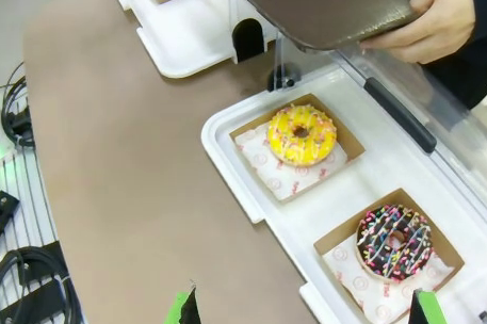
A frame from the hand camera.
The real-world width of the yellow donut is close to 0.094 metres.
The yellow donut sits 0.524 metres from the camera.
